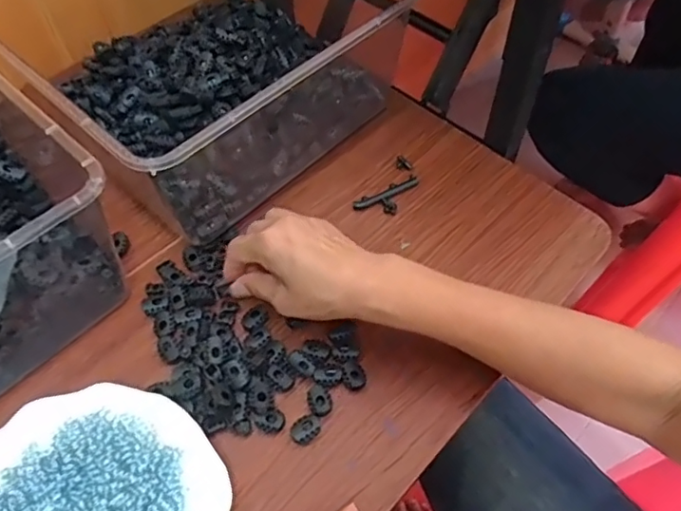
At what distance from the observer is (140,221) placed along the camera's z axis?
527 mm

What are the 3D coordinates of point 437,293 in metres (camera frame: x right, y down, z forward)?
(0.068, 0.026, 0.396)

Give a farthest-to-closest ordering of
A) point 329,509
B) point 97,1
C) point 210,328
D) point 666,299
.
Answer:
1. point 666,299
2. point 97,1
3. point 210,328
4. point 329,509

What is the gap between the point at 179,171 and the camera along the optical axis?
1.655 ft

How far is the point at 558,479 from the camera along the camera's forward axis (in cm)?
51.4

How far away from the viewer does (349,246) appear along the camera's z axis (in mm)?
421

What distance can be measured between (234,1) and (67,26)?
0.18 metres

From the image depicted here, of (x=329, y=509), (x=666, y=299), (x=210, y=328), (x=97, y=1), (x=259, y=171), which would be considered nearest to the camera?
(x=329, y=509)

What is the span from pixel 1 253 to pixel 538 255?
1.351 ft

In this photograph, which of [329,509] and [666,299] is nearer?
[329,509]

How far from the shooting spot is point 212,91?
50.6 cm

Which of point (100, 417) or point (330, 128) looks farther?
point (330, 128)

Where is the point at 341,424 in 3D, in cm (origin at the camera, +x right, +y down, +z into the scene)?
(0.1, 12.4, 42.4)

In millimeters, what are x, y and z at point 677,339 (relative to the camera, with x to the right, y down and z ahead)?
(636, 159, 1052)

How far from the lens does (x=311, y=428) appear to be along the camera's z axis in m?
0.42

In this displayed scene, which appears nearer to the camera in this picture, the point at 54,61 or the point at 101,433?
the point at 101,433

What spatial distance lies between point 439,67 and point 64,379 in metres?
0.46

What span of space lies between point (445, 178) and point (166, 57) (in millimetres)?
289

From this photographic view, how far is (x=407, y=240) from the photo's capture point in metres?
0.52

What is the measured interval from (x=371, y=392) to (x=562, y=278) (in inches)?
8.14

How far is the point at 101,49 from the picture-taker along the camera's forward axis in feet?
1.92

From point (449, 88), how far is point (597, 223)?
214 mm

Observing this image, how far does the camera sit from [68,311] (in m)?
0.44
